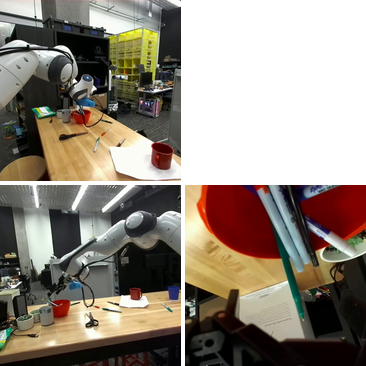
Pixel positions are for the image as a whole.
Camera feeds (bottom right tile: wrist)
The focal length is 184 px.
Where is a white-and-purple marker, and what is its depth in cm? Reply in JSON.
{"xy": [336, 241], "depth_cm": 16.8}
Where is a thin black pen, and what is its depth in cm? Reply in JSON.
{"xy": [309, 244], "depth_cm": 17.3}
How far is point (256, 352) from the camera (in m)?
0.079
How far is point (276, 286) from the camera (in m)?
0.470
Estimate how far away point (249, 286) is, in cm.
46.2
